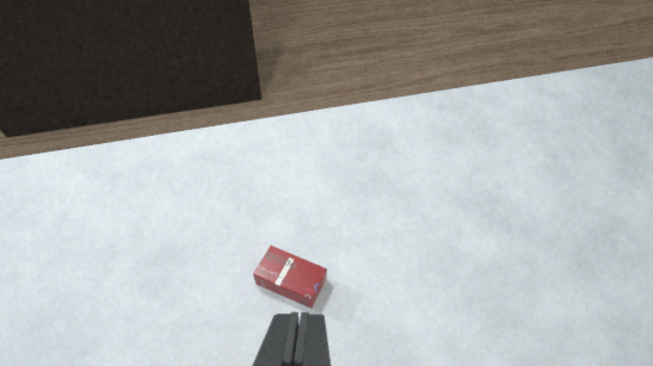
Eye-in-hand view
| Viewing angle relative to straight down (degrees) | 37 degrees |
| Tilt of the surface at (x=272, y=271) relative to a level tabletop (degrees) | 0 degrees |
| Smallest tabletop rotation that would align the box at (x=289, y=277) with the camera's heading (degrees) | 68 degrees |
